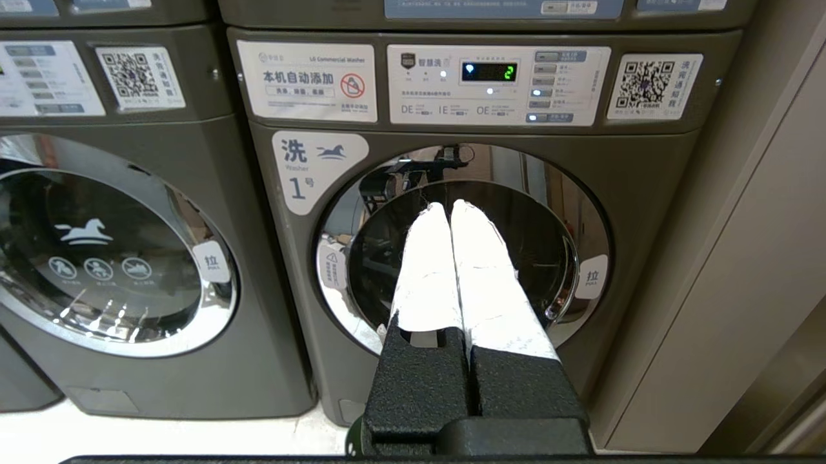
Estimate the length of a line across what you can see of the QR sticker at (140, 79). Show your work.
Actual size ≈ 8.8 cm
Edges: (139, 47), (141, 108)
Size in the image = √((141 - 139)² + (108 - 47)²) = 61 px
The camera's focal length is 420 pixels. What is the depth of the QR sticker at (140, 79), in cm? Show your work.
Distance from the camera = focal length · actual size / size in the image = 420 · 8.8 / 61 = 60.6 cm
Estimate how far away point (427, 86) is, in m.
0.561
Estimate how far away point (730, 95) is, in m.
0.606
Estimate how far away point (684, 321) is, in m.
0.808
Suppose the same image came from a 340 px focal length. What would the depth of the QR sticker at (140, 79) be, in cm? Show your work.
Distance from the camera = focal length · actual size / size in the image = 340 · 8.8 / 61 = 49.0 cm
